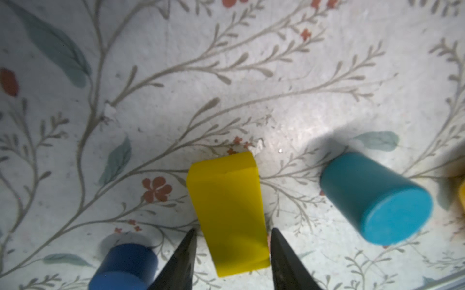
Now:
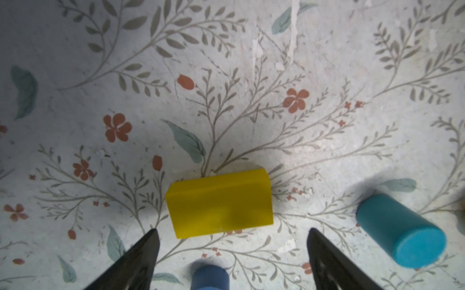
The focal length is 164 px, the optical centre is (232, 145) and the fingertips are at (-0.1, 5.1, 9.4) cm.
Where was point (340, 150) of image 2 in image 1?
[303, 82]
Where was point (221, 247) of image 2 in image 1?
[141, 220]
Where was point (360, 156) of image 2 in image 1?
[330, 94]
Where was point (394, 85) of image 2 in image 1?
out of view
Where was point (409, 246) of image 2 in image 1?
[383, 215]
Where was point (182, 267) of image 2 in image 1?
[89, 245]
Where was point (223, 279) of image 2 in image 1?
[146, 261]
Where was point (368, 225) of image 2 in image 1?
[335, 192]
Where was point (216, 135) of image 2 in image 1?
[104, 38]
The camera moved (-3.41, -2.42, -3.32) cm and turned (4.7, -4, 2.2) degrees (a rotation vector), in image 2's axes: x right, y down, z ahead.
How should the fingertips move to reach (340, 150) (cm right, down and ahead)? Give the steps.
Same point in image 1: (303, 82)
Lens distortion: small
Without the rotation = (303, 82) rotated by (-4.7, 4, -2.2) degrees = (312, 92)
Disparity in y = 92 - 150 = -58 px
Pixels from centre = 92 - 145 = -53 px
Depth = (focal length * move down - pixels from centre * move ahead) / disparity = (164 * (-2.42) - (-53) * (-3.32)) / (-58) = (-396.88 - 175.96) / (-58) = -572.84 / (-58) = 9.9 cm
Right of the camera = (x - centre x) * depth / focal length = (340 - 232) * 9.9 / 164 = 6.5 cm
Down from the camera = (y - centre y) * depth / focal length = (150 - 145) * 9.9 / 164 = 0.3 cm
Offset = (right, down, depth) - fingertips = (6.5, 0.3, 9.9) - (-0.1, 5.1, 9.4) = (6.6, -4.8, 0.5) cm
Is that point where the fingertips would close? no
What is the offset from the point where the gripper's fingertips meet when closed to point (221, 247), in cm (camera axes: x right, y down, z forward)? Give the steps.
Same point in image 1: (141, 220)
Lens distortion: small
Without the rotation = (141, 220) rotated by (-4.7, 4, -2.2) degrees = (155, 237)
Disparity in x = 155 - 221 = -66 px
Pixels from centre = 155 - 232 = -77 px
Depth = (focal length * move right - pixels from centre * move ahead) / disparity = (164 * (-3.41) - (-77) * (-3.32)) / (-66) = (-559.24 - 255.64) / (-66) = -814.88 / (-66) = 12.3 cm
Right of the camera: about -0.8 cm
Down from the camera: about 7.2 cm
Offset = (right, down, depth) - fingertips = (-0.8, 7.2, 12.3) - (-0.1, 5.1, 9.4) = (-0.7, 2.1, 2.9) cm
Is that point where the fingertips would close? no
